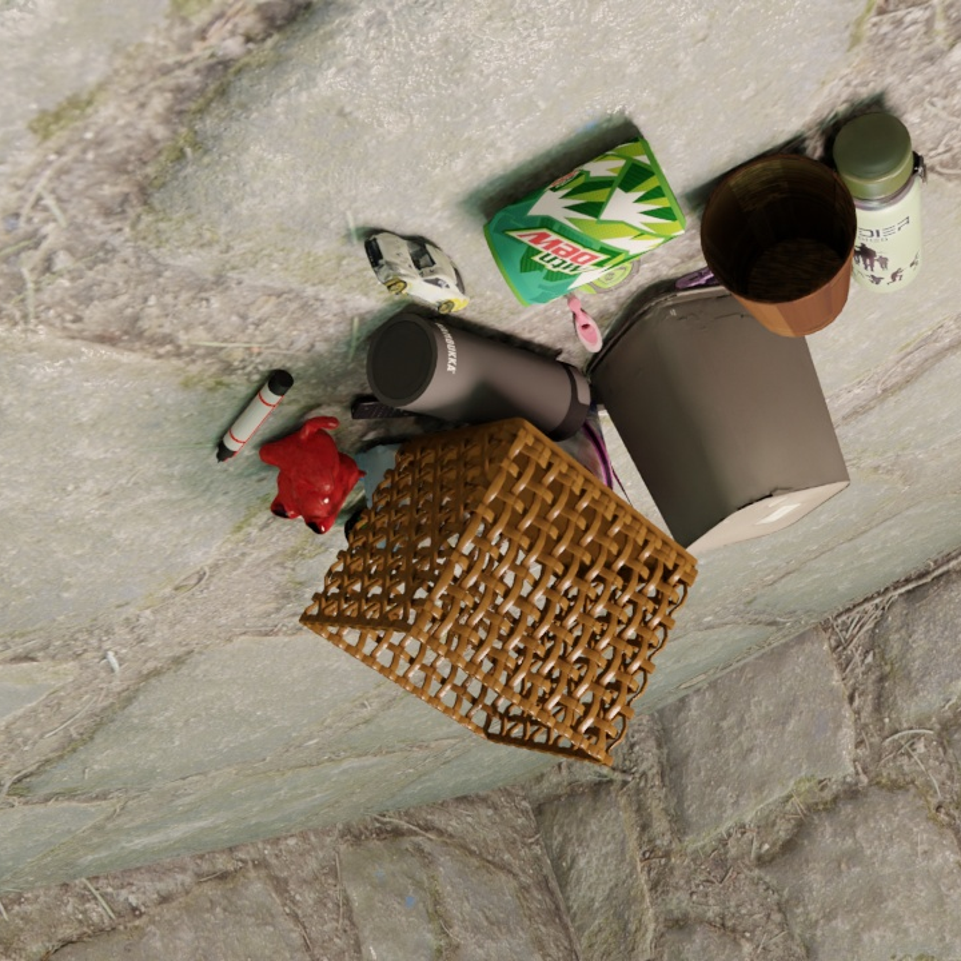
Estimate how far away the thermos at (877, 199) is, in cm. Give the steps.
Edges: (868, 111), (901, 288)
True size across the line of sight: about 16.6 cm
Apparent size = sqrt((901 - 868)^2 + (288 - 111)^2) = 180 px
Focal length: about 1220 px
Depth = focal length * true size / apparent size = 1220 * 16.6 / 180 = 112.5 cm
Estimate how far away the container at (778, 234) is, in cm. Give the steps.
Edges: (780, 153), (781, 336)
True size across the line of sight: about 16.6 cm
Apparent size = sqrt((781 - 780)^2 + (336 - 153)^2) = 183 px
Depth = focal length * true size / apparent size = 1220 * 16.6 / 183 = 110.7 cm
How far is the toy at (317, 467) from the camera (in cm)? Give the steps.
Edges: (284, 435), (329, 530)
True size across the line of sight: about 10.3 cm
Apparent size = sqrt((329 - 284)^2 + (530 - 435)^2) = 105 px
Depth = focal length * true size / apparent size = 1220 * 10.3 / 105 = 119.7 cm
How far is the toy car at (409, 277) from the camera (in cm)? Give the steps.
Edges: (363, 247), (465, 288)
True size across the line of sight: about 8.7 cm
Apparent size = sqrt((465 - 363)^2 + (288 - 247)^2) = 110 px
Depth = focal length * true size / apparent size = 1220 * 8.7 / 110 = 96.5 cm
